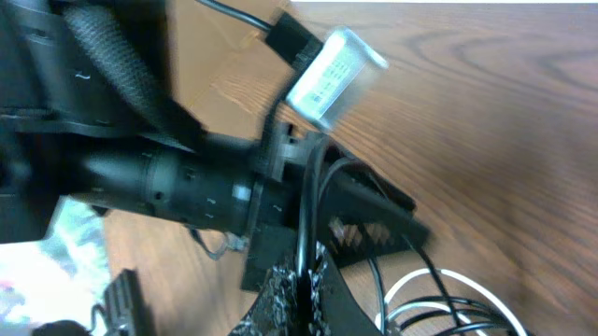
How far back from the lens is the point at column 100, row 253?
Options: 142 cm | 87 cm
87 cm
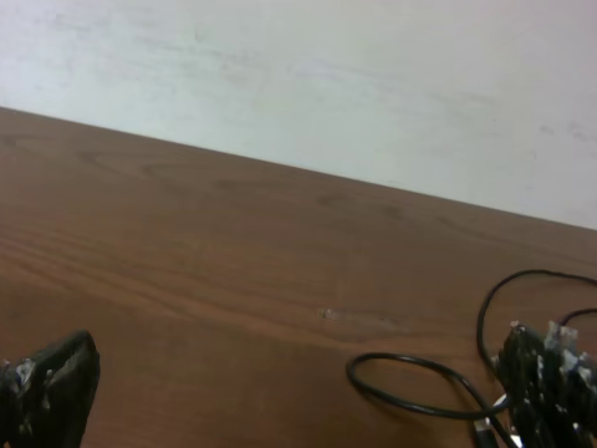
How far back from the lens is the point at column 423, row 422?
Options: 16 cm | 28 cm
28 cm
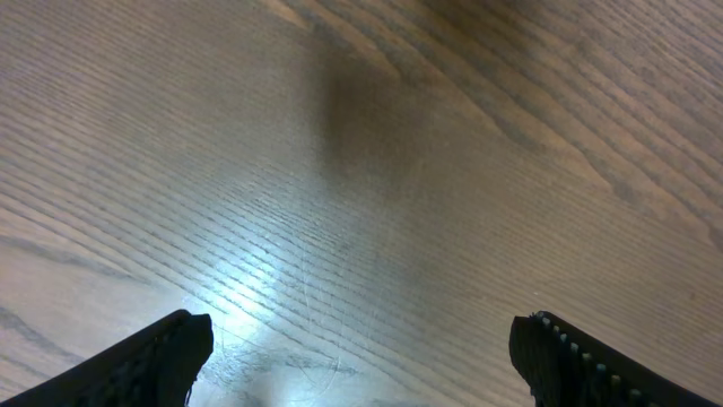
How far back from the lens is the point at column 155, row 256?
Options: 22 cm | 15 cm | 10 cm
22 cm
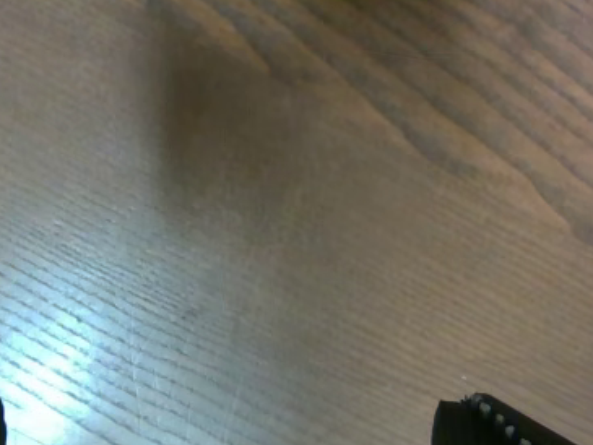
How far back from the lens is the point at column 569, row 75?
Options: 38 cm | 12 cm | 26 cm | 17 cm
26 cm
